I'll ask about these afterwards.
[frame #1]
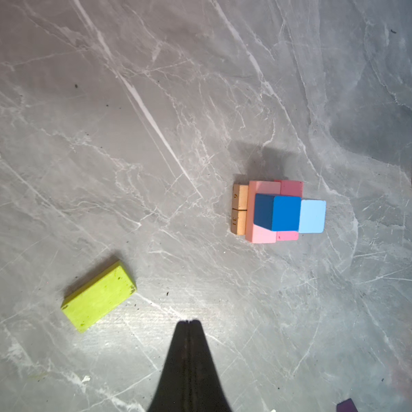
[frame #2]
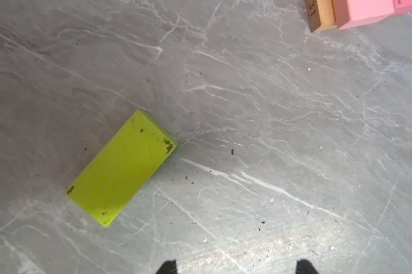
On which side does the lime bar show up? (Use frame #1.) left
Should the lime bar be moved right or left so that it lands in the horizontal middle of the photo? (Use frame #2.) right
